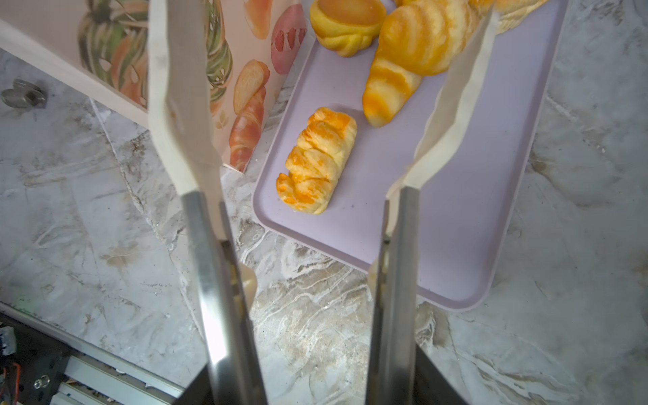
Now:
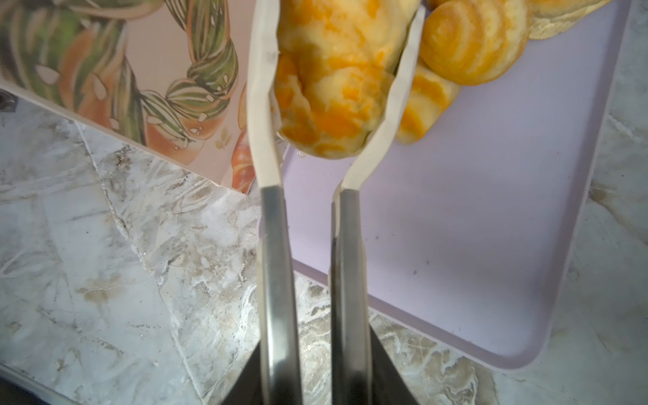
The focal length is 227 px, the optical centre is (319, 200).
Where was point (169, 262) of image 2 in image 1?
[178, 232]
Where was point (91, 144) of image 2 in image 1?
[110, 134]
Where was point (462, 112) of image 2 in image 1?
[426, 99]
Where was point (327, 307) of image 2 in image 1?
[311, 265]
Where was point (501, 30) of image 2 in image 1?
[445, 28]
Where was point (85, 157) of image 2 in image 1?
[106, 145]
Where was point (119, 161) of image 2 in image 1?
[135, 148]
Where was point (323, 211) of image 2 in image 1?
hidden
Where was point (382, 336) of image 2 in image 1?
[356, 288]
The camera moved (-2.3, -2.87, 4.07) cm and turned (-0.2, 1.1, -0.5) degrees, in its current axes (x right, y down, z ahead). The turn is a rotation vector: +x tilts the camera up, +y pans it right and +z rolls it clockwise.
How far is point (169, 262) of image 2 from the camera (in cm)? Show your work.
In image 1: (178, 232)
Lens distortion: small
With the camera's turn undone = (178, 232) rotated by (0.2, -1.1, 0.5) degrees = (172, 230)
Shift in y = 230 - 262 = -32 px
Pixels from centre = 230 - 200 = 30 px
Depth = (focal length · move down - pixels from centre · move ahead) / shift = (227 · (-2.87) - 30 · 4.07) / (-32) = (-651.49 - 122.1) / (-32) = -773.59 / (-32) = 24.2 cm
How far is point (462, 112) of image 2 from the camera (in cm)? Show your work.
In image 1: (426, 99)
Lens distortion: small
With the camera's turn undone = (426, 99) rotated by (0.2, -1.1, 0.5) degrees = (422, 100)
Shift in x = 422 - 462 = -40 px
Pixels from centre = 422 - 319 = 103 px
Depth = (focal length · move right - pixels from centre · move ahead) / shift = (227 · (-2.3) - 103 · 4.07) / (-40) = (-522.1 - 419.21) / (-40) = -941.31 / (-40) = 23.5 cm
